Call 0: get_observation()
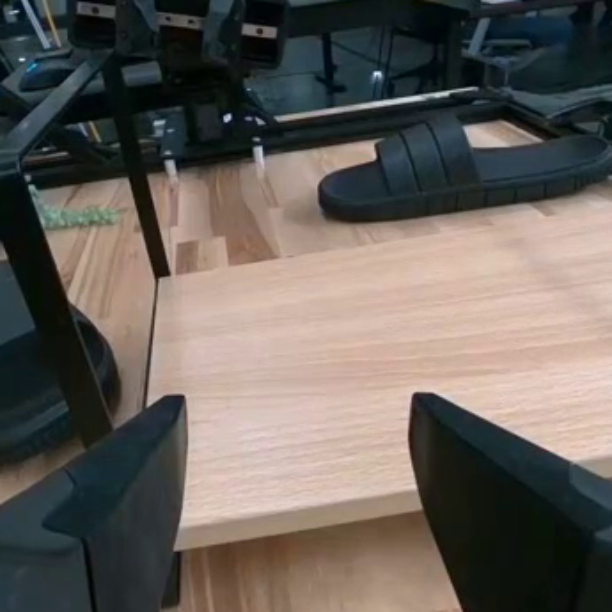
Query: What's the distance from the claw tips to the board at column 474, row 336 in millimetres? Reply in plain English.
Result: Looks like 198mm.
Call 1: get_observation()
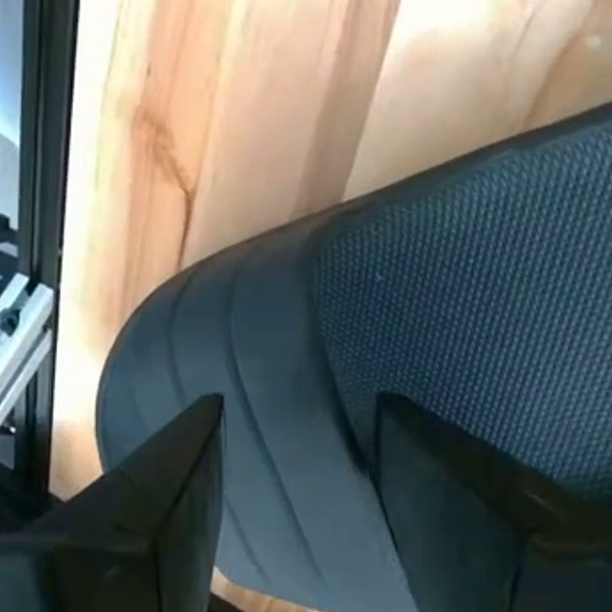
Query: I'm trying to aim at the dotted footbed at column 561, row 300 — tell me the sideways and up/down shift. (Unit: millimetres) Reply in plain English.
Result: The offset is 44mm to the right and 23mm up.
